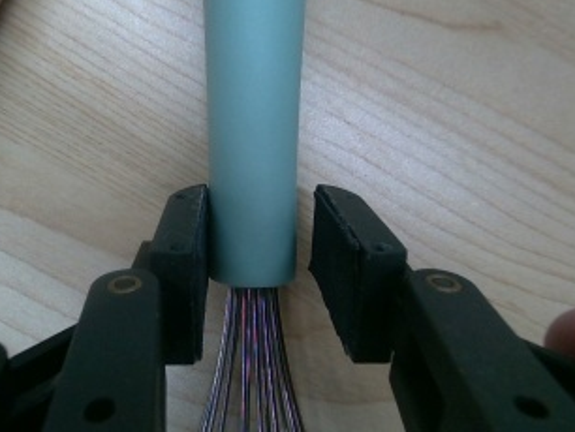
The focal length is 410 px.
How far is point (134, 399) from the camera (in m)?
0.049
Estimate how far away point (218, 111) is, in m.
0.084
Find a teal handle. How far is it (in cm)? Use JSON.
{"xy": [254, 8], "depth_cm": 7.7}
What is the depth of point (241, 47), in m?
0.079
